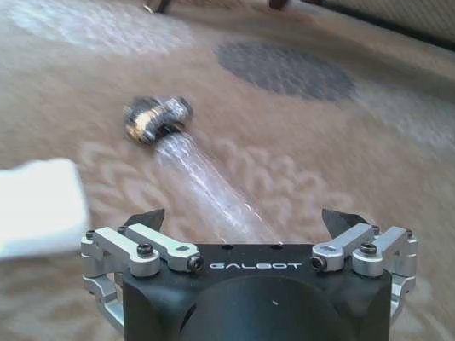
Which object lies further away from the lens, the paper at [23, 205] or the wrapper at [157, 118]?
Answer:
The wrapper
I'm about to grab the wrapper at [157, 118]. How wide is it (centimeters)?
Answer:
9.4 centimeters
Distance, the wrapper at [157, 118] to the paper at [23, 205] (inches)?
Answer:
7.6 inches
